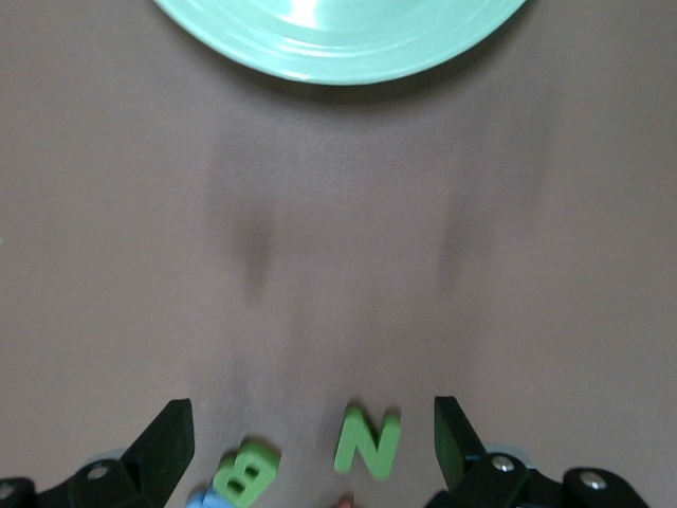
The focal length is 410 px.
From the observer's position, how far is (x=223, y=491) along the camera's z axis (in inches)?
8.38

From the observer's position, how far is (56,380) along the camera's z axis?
0.210m

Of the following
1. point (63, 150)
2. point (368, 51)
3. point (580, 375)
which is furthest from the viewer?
point (580, 375)

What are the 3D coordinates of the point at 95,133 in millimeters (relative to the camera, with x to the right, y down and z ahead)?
(-116, -58, 192)

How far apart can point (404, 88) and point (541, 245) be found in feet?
0.333

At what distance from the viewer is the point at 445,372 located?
212mm

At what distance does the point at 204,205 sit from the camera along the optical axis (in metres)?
0.198

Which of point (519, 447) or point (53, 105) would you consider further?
point (519, 447)

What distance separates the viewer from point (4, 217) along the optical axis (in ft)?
0.647

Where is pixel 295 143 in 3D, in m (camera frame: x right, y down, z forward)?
(-0.021, -0.053, 0.193)

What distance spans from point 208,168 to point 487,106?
13.5 centimetres

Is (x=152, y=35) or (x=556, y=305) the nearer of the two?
(x=152, y=35)

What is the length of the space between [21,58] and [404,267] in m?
0.203

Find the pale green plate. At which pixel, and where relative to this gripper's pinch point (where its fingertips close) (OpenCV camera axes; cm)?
(339, 36), offset (1.0, -15.6, 1.4)

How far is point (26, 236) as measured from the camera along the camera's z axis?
199mm

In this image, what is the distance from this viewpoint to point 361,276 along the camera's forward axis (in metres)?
0.204

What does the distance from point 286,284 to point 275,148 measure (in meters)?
0.066

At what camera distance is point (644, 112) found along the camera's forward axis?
7.63 inches
